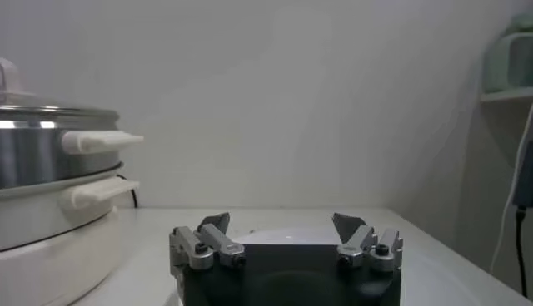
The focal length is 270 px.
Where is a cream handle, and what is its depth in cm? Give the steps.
Pixel: (80, 141)
Endpoints: (62, 142), (137, 142)
Size in the image = 137 − 62 = 75 px
Real size ≈ 8.2 cm
Distance = focal length × real size / size in the image = 270 × 8.2 / 75 = 29.5 cm
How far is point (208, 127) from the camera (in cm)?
66.4
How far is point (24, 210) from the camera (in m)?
0.262
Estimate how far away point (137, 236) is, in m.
0.513
